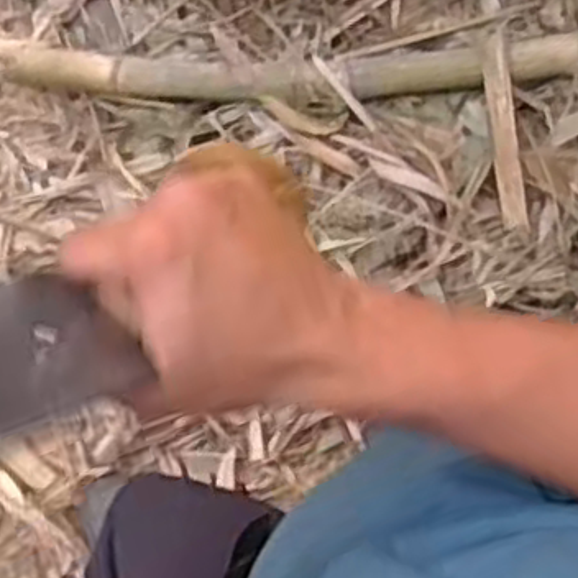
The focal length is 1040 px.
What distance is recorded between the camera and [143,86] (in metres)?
1.477

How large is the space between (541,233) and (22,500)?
764 millimetres

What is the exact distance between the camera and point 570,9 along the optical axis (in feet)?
4.857

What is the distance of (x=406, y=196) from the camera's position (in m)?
1.427

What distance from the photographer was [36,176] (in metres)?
1.535

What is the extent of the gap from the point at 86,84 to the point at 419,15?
19.82 inches

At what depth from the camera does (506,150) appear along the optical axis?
55.48 inches

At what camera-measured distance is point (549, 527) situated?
1.329ft

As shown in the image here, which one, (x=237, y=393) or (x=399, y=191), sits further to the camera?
(x=399, y=191)

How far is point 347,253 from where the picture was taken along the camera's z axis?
1445 mm

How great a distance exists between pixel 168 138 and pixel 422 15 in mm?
422

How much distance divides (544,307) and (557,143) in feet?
0.745

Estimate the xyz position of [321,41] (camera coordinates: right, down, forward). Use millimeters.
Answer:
(48, -370, 1525)

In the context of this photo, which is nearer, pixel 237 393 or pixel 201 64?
pixel 237 393

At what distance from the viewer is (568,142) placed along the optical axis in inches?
55.46

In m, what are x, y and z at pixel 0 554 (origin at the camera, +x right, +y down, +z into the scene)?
(-0.370, 0.337, 1.409)

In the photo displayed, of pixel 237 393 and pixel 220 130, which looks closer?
pixel 237 393

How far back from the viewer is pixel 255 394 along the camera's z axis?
1.310 ft

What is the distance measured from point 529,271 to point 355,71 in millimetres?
380

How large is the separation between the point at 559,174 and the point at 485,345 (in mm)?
1039

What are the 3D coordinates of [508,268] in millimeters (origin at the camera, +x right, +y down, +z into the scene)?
(291, -28, 1377)
